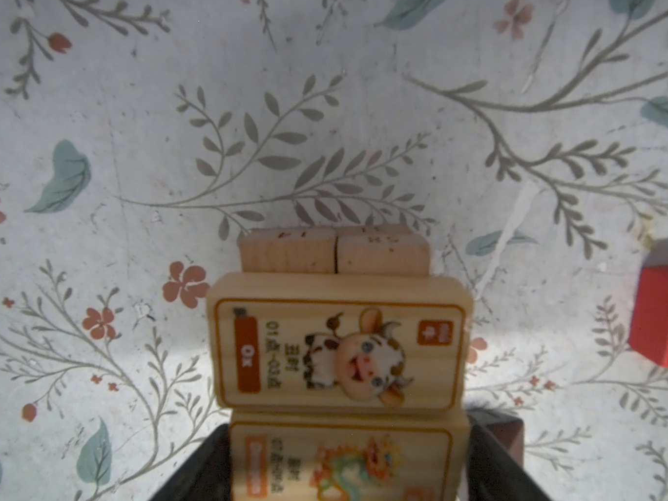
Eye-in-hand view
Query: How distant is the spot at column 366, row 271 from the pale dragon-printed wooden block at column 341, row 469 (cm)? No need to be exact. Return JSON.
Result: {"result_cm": 5}
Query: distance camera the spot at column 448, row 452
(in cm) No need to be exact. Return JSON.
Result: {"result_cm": 8}
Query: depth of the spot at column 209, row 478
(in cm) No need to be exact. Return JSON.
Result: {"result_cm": 7}
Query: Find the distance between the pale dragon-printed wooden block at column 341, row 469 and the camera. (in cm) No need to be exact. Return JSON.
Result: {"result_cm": 8}
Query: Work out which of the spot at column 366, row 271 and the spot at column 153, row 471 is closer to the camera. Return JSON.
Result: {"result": "spot at column 366, row 271"}
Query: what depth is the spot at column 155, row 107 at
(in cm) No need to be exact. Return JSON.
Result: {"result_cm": 11}
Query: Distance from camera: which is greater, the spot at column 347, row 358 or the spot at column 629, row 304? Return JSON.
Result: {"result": "spot at column 629, row 304"}
